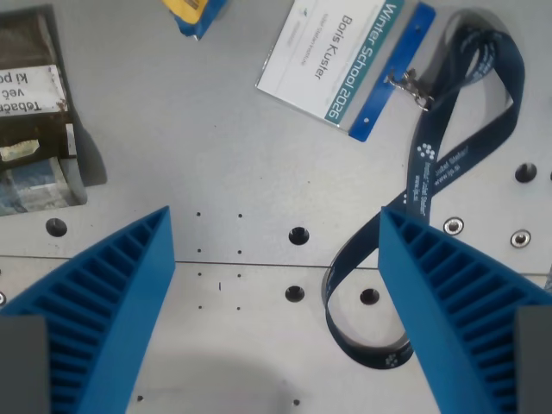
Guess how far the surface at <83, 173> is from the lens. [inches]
17.1
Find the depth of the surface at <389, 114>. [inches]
16.3
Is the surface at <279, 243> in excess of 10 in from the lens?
Yes
